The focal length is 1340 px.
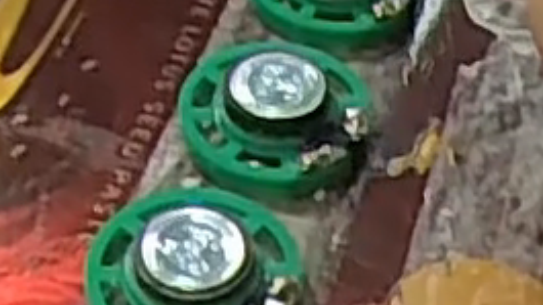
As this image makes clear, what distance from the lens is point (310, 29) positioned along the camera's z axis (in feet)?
0.691

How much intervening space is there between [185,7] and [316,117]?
3.8 cm

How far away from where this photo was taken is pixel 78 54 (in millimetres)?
209

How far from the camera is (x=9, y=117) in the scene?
0.199 meters

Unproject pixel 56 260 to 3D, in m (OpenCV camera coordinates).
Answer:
(-0.029, 0.015, 0.180)

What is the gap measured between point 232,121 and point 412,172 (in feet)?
0.090

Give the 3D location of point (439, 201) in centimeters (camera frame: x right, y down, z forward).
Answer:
(2.4, 0.7, 19.0)

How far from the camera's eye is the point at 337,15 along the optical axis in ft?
0.696

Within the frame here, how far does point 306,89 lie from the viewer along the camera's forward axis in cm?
19.1

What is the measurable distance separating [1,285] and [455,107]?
74mm

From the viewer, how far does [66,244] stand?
182 mm

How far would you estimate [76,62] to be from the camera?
0.207 metres

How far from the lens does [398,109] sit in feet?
0.666

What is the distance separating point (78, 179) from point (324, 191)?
0.114 ft

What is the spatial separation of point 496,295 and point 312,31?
0.180ft

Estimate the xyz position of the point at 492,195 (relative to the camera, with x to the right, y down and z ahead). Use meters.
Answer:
(0.032, 0.006, 0.192)

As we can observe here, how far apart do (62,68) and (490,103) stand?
0.216ft

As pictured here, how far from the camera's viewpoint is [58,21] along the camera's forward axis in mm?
214
